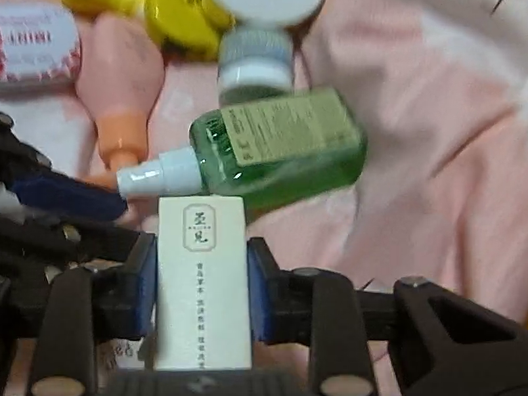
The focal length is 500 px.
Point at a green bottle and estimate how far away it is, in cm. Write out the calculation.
Location: (275, 152)
Endpoints: (117, 184), (364, 135)
Size in pixels = sqrt((364 - 117)^2 + (184 - 135)^2) = 252 px
True size: about 11.9 cm
Distance = focal length * true size / size in pixels = 500 * 11.9 / 252 = 23.6 cm
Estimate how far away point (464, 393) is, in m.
0.051
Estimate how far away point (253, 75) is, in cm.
24.0
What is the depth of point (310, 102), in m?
0.235
